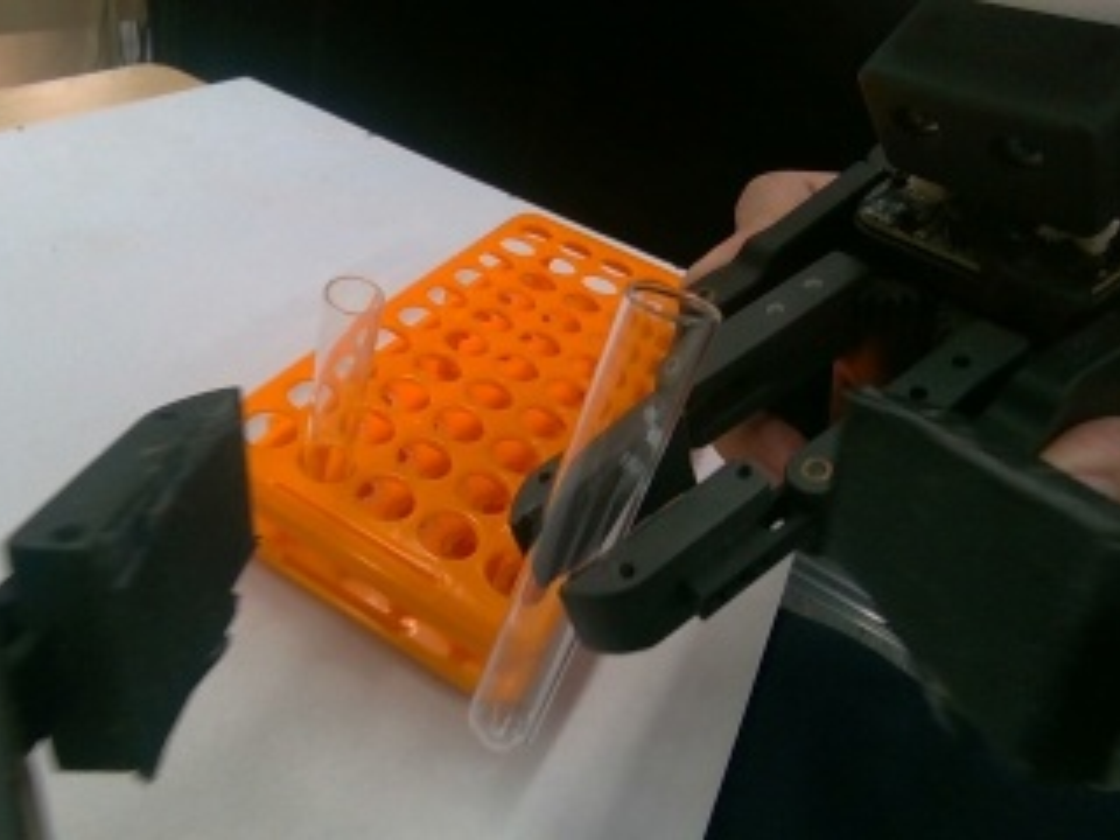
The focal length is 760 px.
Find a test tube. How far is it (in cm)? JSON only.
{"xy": [666, 323], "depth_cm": 11.1}
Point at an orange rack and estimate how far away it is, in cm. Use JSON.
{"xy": [393, 540], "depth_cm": 21.7}
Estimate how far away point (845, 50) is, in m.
0.900
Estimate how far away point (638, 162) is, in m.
1.097
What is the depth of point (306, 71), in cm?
138.9
